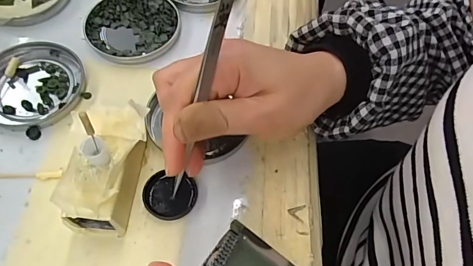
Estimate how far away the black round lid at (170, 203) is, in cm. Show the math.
Opposite edges: (142, 195), (198, 195)
Actual span ≈ 3.9 cm
Span in pixels = 198 - 142 = 56 px
Focal length ≈ 370 px
Distance from the camera = focal length * actual span / span in pixels = 370 * 3.9 / 56 = 25.8 cm
